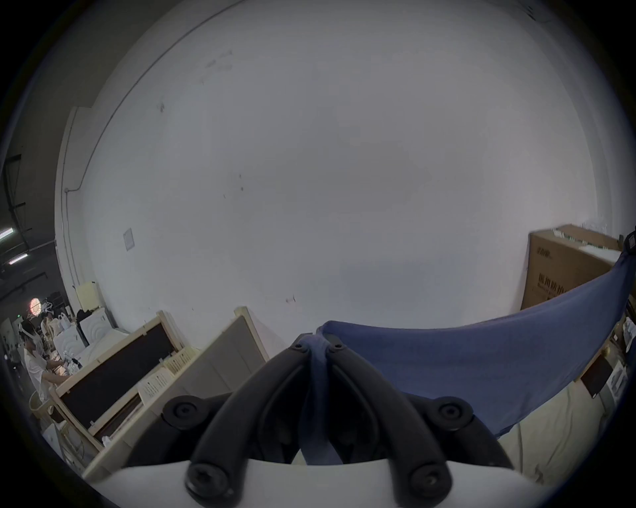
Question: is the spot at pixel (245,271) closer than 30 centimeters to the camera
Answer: No.

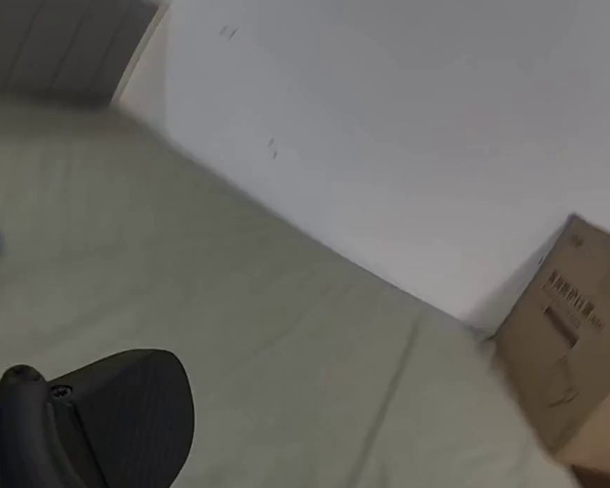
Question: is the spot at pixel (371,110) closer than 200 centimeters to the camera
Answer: Yes.

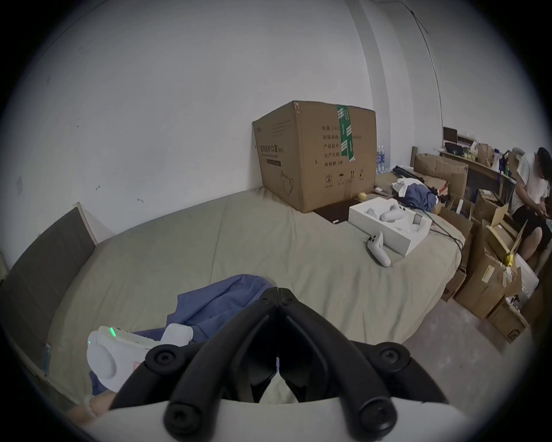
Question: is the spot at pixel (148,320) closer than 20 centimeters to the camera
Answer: No.

